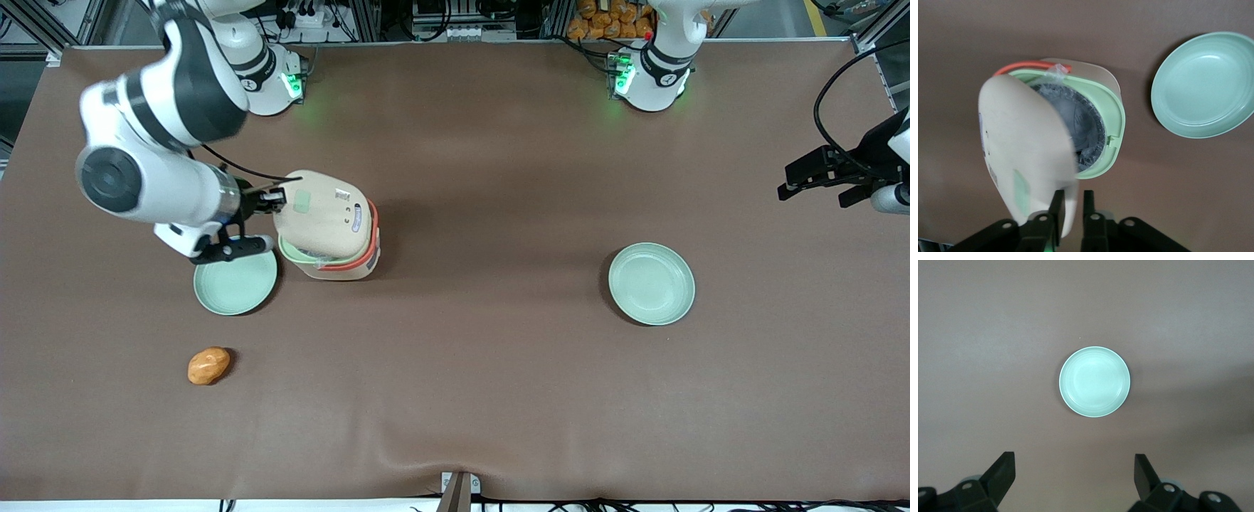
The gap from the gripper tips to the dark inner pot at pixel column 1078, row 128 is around twelve centimetres.
